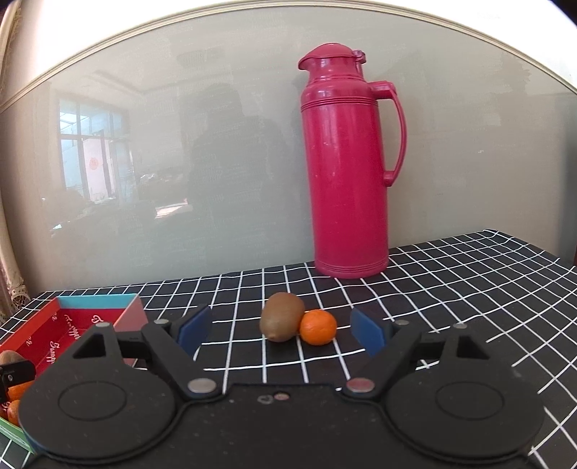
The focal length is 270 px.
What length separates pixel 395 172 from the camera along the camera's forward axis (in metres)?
0.379

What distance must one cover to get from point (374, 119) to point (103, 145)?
51.5cm

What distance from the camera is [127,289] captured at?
0.455 meters

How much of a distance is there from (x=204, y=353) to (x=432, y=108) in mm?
614

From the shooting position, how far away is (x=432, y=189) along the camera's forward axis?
51.1 cm

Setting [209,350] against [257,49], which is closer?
[209,350]

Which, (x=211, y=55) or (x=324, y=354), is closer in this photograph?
(x=324, y=354)

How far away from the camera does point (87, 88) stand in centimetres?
39.3

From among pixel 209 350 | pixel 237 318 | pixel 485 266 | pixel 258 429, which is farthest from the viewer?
pixel 485 266

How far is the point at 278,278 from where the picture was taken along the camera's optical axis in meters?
0.446

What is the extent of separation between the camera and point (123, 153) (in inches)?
17.63

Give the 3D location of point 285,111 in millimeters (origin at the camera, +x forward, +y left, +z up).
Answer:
(453, -6, 245)

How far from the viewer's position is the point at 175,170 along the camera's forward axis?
1.536 feet

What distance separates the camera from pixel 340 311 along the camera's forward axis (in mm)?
332

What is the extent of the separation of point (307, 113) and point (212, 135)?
7.25 inches

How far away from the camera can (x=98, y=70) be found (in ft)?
1.262

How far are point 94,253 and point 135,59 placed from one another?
42.9cm

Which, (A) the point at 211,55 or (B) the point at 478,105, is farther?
(B) the point at 478,105

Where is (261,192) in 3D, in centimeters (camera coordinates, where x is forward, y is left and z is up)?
(49.2, 3.9, 9.8)

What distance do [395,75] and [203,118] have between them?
399 mm

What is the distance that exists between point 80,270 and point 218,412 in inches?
25.63

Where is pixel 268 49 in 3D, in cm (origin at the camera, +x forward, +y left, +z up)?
(41.4, 2.7, 37.1)

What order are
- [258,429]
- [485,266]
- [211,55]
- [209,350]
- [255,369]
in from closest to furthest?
[258,429] < [255,369] < [209,350] < [485,266] < [211,55]
